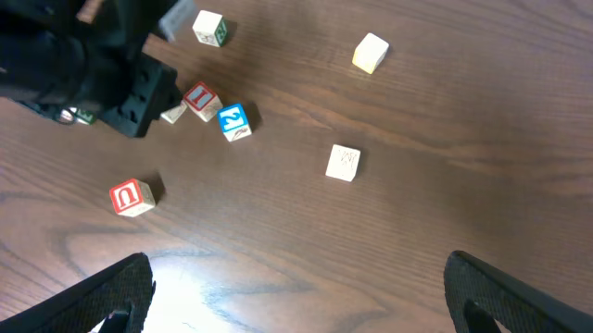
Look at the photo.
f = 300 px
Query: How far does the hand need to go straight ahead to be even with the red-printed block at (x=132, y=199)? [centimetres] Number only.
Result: 20.2
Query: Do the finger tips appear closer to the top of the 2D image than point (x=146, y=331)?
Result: yes
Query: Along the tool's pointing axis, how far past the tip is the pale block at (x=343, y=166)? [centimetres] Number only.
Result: 22.3
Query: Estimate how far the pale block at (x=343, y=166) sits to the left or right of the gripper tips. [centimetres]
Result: right 5.2
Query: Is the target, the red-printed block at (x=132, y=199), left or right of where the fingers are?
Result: left
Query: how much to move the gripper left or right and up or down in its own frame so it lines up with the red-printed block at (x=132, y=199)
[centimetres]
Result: left 17.3, then down 9.5
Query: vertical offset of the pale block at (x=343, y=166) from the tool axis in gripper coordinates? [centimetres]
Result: down 6.4
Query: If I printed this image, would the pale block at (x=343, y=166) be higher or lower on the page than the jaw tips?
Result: higher
